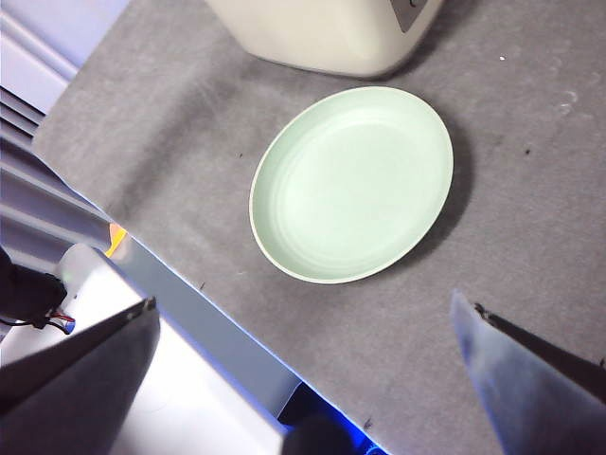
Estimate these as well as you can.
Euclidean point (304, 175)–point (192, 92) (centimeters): 24.8
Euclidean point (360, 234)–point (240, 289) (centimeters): 13.2
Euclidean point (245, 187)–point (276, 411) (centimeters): 38.2
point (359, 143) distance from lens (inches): 16.1
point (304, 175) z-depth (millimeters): 427
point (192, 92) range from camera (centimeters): 57.5
